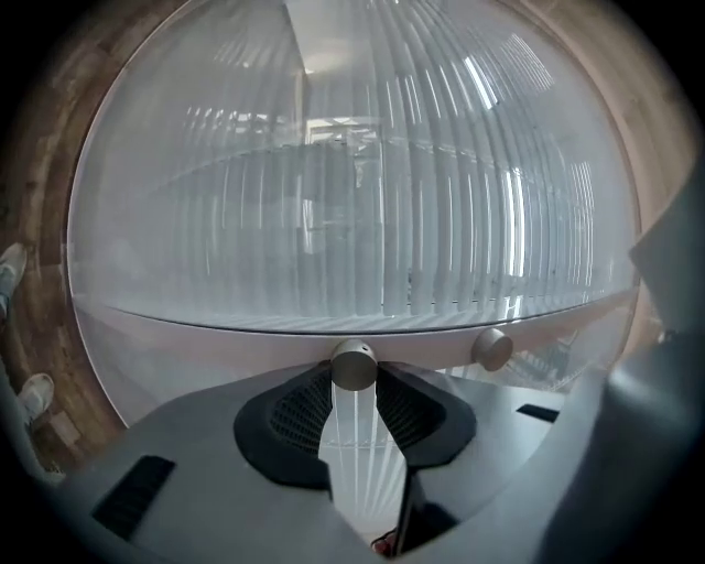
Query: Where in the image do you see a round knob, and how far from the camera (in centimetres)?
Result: 353,365, 10.5 cm
